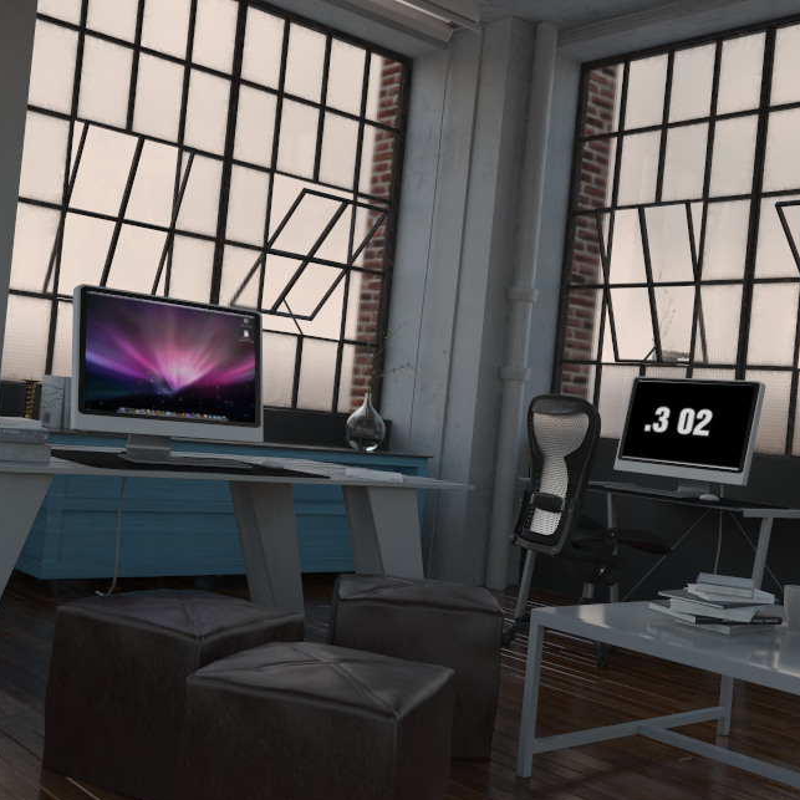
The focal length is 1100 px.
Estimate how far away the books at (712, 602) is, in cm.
294.9
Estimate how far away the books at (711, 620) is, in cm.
294.4
